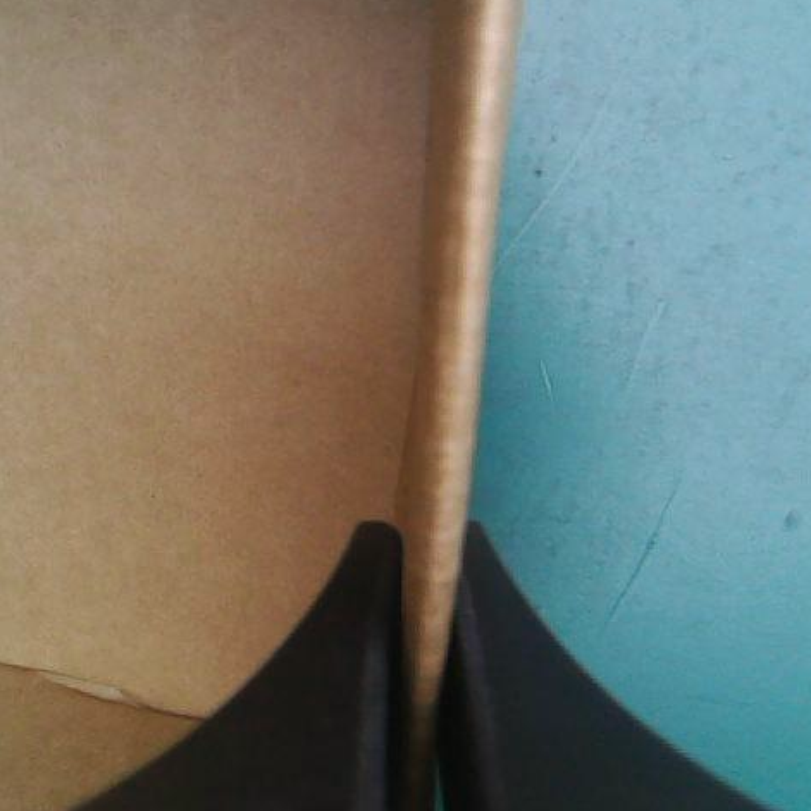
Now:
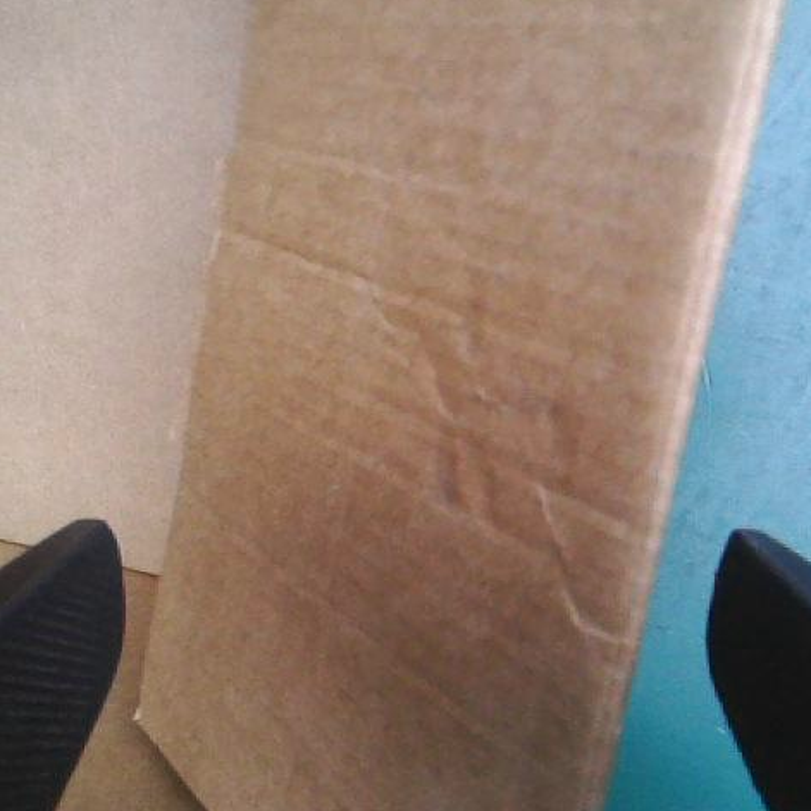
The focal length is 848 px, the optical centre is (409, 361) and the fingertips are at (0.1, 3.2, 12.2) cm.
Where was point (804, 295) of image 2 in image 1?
[618, 304]
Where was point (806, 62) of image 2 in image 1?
[596, 114]
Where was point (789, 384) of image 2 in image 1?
[614, 380]
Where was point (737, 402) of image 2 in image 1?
[574, 399]
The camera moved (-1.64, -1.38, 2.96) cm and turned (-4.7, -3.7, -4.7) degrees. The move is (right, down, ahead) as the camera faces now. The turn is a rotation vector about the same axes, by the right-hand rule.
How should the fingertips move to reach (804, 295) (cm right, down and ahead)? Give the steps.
In image 1: (618, 304)
Lens distortion: small
With the camera's turn undone = (618, 304) rotated by (4.7, 3.7, 4.7) degrees = (686, 252)
Shift in x = 686 - 804 = -118 px
Pixels from centre = 686 - 409 = 277 px
Depth = (focal length * move right - pixels from centre * move ahead) / shift = (848 * (-1.64) - 277 * 2.96) / (-118) = (-1390.72 - 819.92) / (-118) = -2210.64 / (-118) = 18.7 cm
Right of the camera = (x - centre x) * depth / focal length = (804 - 409) * 18.7 / 848 = 8.7 cm
Down from the camera = (y - centre y) * depth / focal length = (295 - 361) * 18.7 / 848 = -1.5 cm
From the fingertips = (right, down, depth) - fingertips = (8.7, -1.5, 18.7) - (0.1, 3.2, 12.2) = (8.6, -4.7, 6.5) cm
Between the fingers? no
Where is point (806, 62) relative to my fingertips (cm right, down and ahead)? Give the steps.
In image 1: (596, 114)
Lens distortion: small
With the camera's turn undone = (596, 114) rotated by (4.7, 3.7, 4.7) degrees = (684, 51)
Shift in x = 684 - 806 = -122 px
Pixels from centre = 684 - 409 = 275 px
Depth = (focal length * move right - pixels from centre * move ahead) / shift = (848 * (-1.64) - 275 * 2.96) / (-122) = (-1390.72 - 814) / (-122) = -2204.72 / (-122) = 18.1 cm
Right of the camera = (x - centre x) * depth / focal length = (806 - 409) * 18.1 / 848 = 8.5 cm
Down from the camera = (y - centre y) * depth / focal length = (62 - 361) * 18.1 / 848 = -6.4 cm
From the fingertips = (right, down, depth) - fingertips = (8.5, -6.4, 18.1) - (0.1, 3.2, 12.2) = (8.4, -9.6, 5.9) cm
Between the fingers? no
